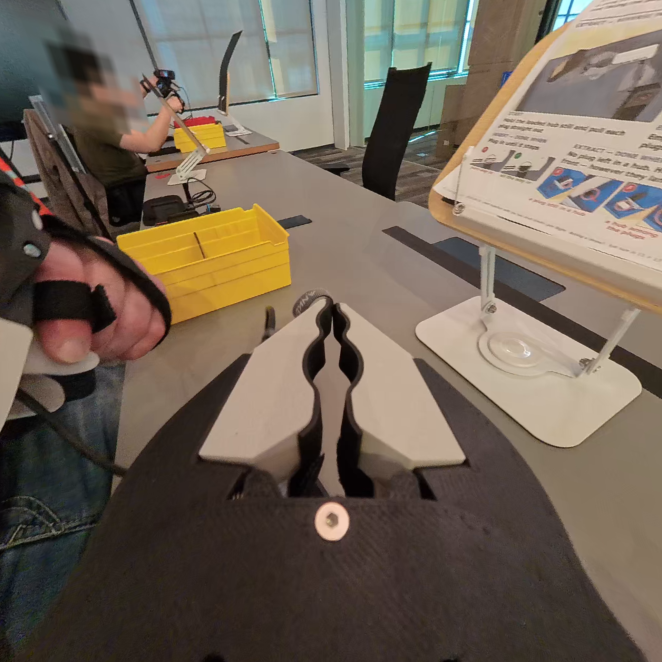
The spot at column 290, row 47 vs the spot at column 528, row 303: is the first one farther from the camera?
Answer: Yes
The spot at column 354, row 151 vs the spot at column 397, row 198: is the first one farther from the camera?
Answer: Yes
The spot at column 642, row 224 vs the spot at column 403, row 18: is the first one farther from the camera?
Answer: No
What's the range from the camera to the spot at column 303, row 150?
Answer: It's 4.86 m away.
What's the 3D distance the spot at column 397, row 198 to the spot at column 303, row 150?
Answer: Estimated: 2.91 m.
